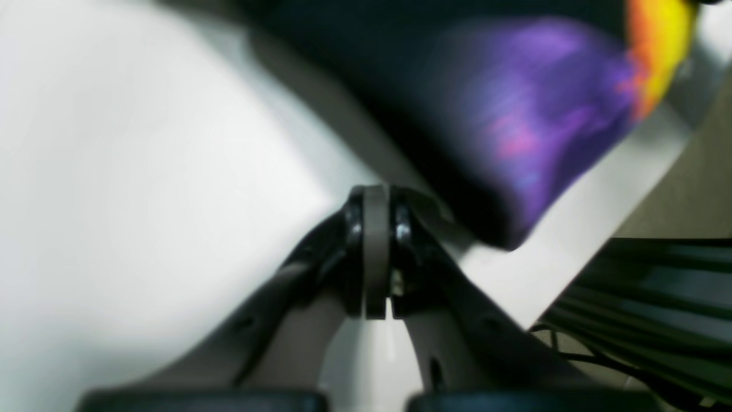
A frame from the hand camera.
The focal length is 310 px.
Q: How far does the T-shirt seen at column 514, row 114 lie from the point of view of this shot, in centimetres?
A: 9.4 centimetres
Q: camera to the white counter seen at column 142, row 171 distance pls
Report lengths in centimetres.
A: 11.5 centimetres
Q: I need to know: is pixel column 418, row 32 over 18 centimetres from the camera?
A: no
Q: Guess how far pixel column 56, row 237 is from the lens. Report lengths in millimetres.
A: 110 millimetres
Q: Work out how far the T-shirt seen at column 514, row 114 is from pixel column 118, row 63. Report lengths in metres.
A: 0.141 metres
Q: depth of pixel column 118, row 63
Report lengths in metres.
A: 0.114 metres
